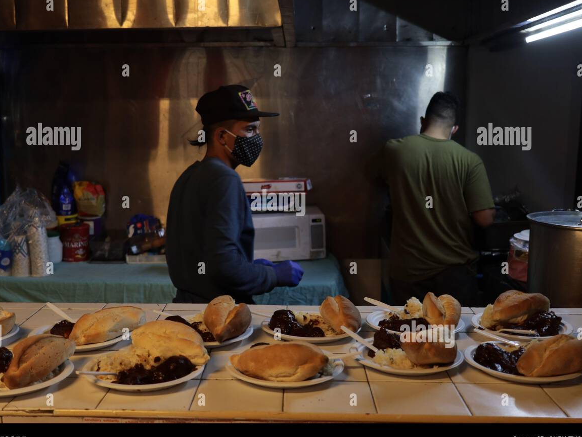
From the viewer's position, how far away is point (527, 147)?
4130mm

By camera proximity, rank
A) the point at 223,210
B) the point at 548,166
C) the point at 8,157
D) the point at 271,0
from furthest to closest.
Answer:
the point at 8,157 → the point at 548,166 → the point at 271,0 → the point at 223,210

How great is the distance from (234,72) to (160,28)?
1091 mm

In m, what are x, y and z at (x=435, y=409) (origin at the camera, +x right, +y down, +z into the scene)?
(0.32, 0.43, 1.38)

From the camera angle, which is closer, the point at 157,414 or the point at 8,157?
the point at 157,414

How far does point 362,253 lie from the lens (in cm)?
469

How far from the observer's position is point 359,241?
15.4 feet

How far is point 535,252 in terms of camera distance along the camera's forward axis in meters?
2.72

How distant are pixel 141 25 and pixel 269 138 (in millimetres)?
1430

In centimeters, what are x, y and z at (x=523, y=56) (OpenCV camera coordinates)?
(154, -107, 414)

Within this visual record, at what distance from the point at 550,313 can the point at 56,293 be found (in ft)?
9.77

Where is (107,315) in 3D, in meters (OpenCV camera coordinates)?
(-0.53, 0.28, 1.77)

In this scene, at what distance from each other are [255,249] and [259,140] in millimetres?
1394

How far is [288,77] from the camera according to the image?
4.53 m

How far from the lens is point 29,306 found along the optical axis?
214cm

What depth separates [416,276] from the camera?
3861 millimetres

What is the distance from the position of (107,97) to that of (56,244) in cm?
116

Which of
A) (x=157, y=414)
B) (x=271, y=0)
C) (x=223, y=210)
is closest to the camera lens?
(x=157, y=414)

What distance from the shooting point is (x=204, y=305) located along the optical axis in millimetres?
2191

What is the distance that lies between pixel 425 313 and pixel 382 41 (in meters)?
3.06

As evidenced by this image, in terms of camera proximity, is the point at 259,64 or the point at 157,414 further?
the point at 259,64

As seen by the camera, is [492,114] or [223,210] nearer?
[223,210]

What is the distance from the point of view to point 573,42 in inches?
143
